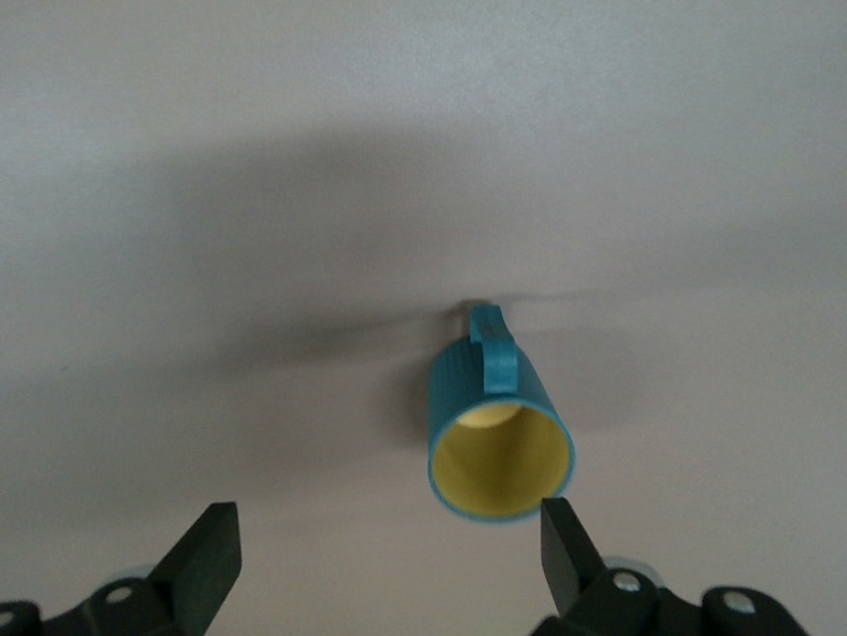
If the photo is cropped starting at the upper edge, would the cup be removed before the handle?
a) yes b) no
-> b) no
Suppose the image is a map with north at the top. Is the handle north of the cup?
a) yes b) no
-> a) yes
